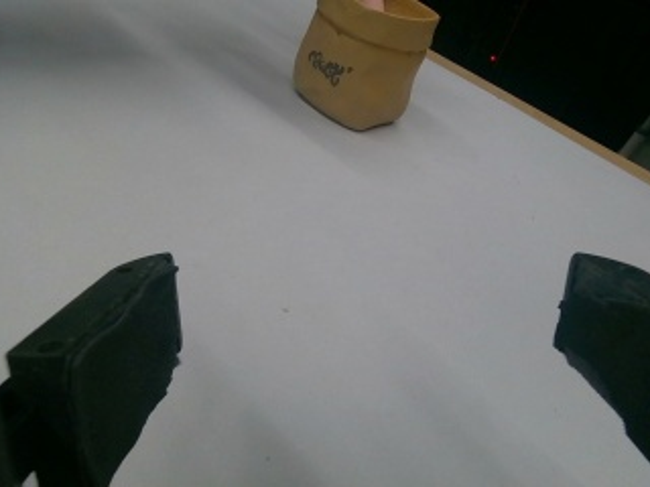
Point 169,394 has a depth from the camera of 14.0 cm.
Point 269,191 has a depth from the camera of 23.1 cm.
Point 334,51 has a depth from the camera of 27.9 cm.
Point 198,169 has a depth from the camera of 23.0 cm.
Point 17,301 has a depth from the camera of 15.1 cm.
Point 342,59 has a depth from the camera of 27.7 cm.
